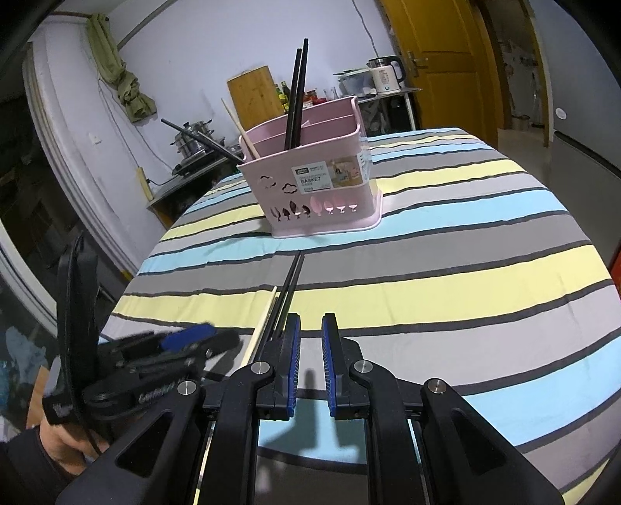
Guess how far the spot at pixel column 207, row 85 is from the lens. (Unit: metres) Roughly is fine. 1.24
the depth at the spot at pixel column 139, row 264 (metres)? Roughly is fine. 1.15
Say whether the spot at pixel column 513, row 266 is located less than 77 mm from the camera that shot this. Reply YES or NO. NO.
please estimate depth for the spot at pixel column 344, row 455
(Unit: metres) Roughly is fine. 0.11
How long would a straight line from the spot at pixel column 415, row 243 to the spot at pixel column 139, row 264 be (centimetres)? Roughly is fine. 144
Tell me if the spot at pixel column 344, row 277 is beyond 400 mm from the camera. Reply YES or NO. NO.
